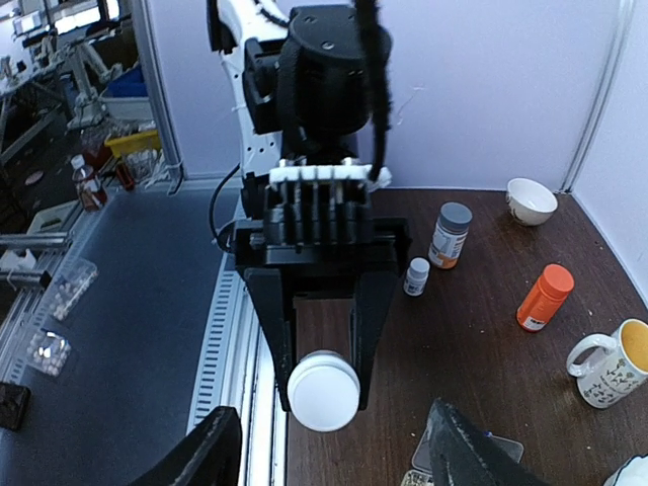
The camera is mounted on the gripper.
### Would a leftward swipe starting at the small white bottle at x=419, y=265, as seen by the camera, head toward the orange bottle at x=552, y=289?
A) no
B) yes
A) no

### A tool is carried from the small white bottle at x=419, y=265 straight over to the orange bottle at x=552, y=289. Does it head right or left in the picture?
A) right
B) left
A) right

